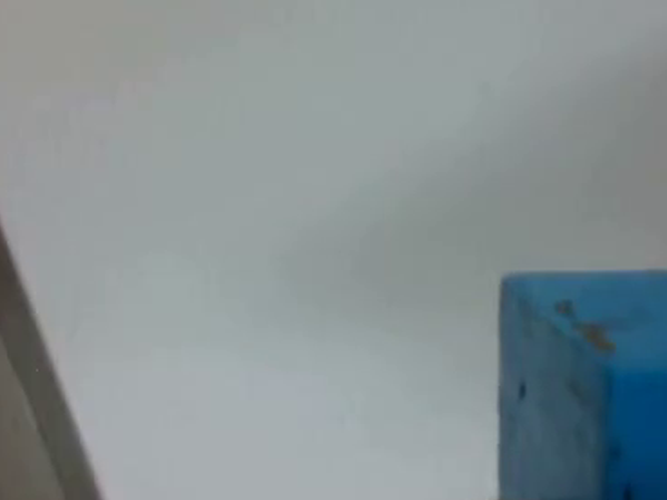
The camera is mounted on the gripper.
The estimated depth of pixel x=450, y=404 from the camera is 0.231 m.
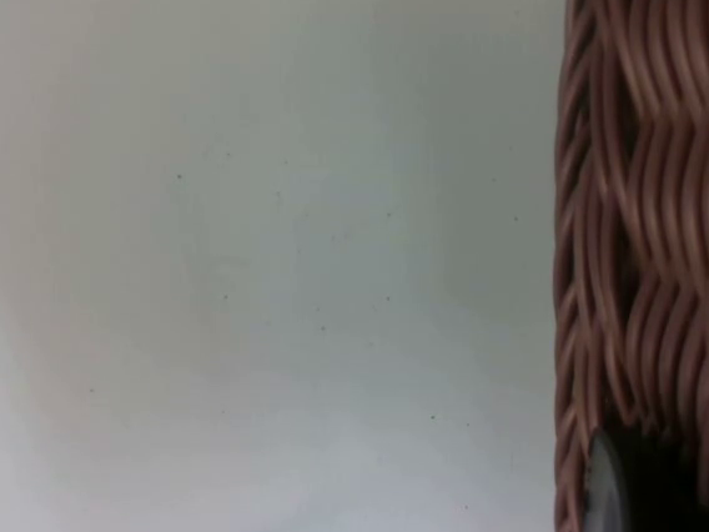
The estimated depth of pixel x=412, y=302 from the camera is 0.280 m.
